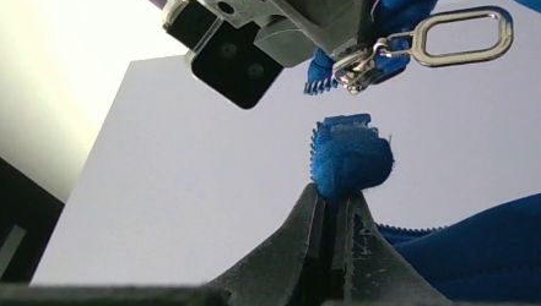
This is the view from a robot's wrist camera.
Figure out whether point (112,300) or point (189,249) is nearer the camera.
point (112,300)
Tell me which of point (499,202) and point (80,22) is more distant from the lens.
point (80,22)
Work out how far point (129,45) is from the camera's viewpoint.
118.4 cm
Could you check which is nearer to the camera, point (286,1) or point (363,258)?
point (363,258)
